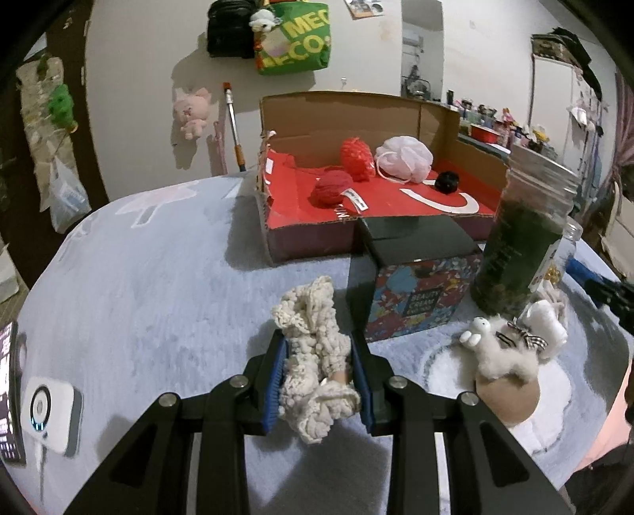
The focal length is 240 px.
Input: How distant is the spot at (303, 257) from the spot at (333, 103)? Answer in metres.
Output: Approximately 0.295 metres.
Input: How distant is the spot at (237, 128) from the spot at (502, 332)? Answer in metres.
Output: Approximately 1.279 metres.
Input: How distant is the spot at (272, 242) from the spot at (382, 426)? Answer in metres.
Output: Approximately 0.150 metres.
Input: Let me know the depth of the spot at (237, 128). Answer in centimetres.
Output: Approximately 100.3 centimetres.
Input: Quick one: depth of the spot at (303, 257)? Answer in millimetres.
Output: Approximately 204 millimetres.
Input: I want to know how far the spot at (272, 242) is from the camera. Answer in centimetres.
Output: Approximately 18.3 centimetres.
